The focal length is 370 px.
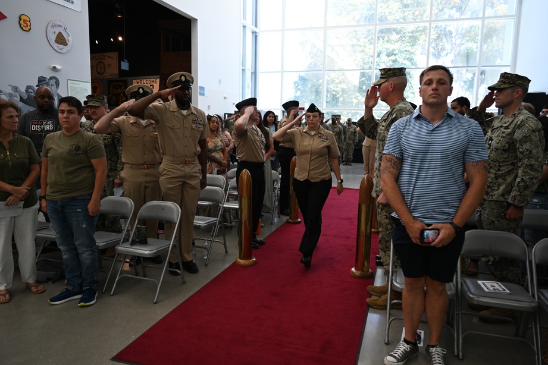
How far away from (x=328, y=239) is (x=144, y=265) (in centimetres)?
255

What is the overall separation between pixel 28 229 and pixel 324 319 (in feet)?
8.95

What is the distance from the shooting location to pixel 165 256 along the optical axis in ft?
14.3

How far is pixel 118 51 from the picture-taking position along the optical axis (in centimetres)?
1323

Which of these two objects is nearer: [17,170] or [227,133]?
[17,170]

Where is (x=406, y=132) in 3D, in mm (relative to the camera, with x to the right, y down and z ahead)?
(795, -301, 2216)

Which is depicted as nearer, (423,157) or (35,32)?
(423,157)

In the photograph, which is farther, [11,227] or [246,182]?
[246,182]

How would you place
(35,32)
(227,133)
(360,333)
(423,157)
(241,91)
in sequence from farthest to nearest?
(241,91) → (227,133) → (35,32) → (360,333) → (423,157)

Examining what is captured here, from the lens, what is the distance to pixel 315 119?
4.13 metres

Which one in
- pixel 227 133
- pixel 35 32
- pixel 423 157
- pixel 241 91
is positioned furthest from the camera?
pixel 241 91

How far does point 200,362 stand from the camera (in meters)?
2.41

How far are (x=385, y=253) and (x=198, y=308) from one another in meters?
1.65

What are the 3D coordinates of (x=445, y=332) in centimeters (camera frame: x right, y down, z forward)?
(131, 114, 284)

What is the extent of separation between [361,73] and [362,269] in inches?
584

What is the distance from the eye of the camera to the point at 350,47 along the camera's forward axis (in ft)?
56.1

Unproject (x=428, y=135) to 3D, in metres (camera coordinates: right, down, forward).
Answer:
(0.89, -0.27, 2.12)

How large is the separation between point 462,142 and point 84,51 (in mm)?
6503

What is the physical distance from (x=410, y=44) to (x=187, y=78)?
15186 mm

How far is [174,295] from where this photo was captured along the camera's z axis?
11.1 ft

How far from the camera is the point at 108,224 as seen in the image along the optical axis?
443 cm

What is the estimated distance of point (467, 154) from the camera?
2.11 m

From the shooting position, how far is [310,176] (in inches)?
161
